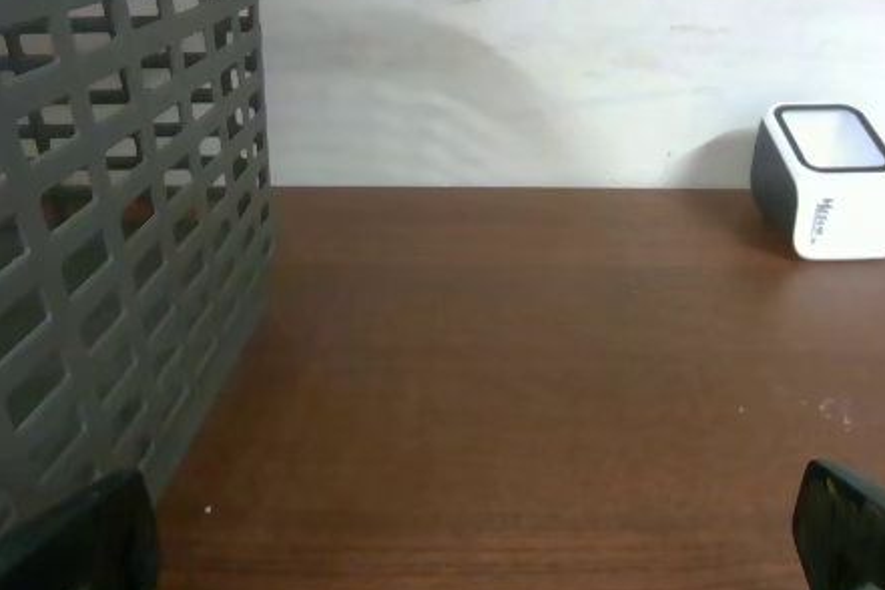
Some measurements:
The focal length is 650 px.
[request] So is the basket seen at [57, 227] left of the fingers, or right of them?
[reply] left
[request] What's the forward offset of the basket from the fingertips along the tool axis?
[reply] 11.8 centimeters
